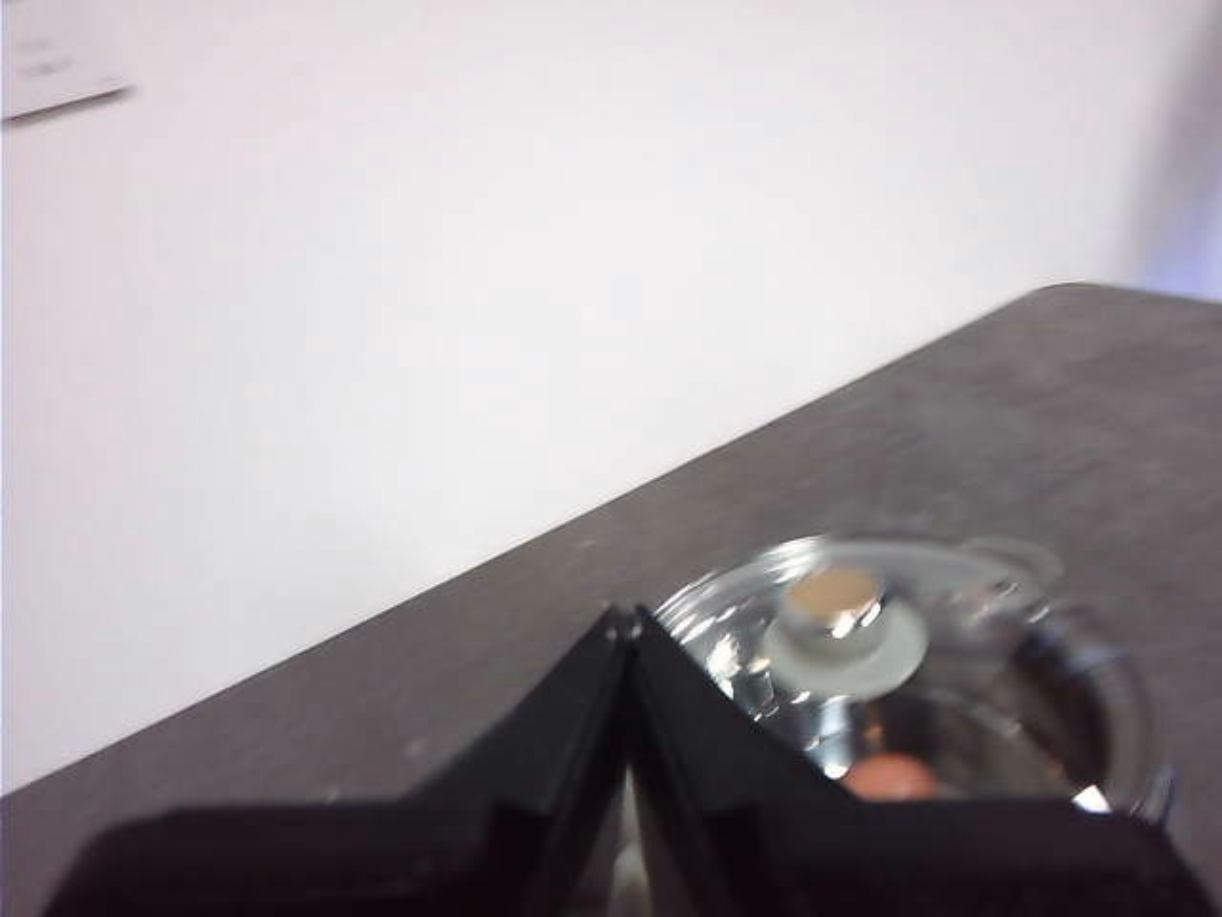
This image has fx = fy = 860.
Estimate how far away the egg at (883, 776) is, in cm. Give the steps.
True size ≈ 4.6 cm
Endpoints: (844, 776), (934, 776)
Size in pixels = 934 - 844 = 90 px
Distance = focal length · true size / size in pixels = 860 · 4.6 / 90 = 44.0 cm
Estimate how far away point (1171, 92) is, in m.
1.046
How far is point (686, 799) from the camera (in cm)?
8.0
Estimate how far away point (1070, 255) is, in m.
1.075
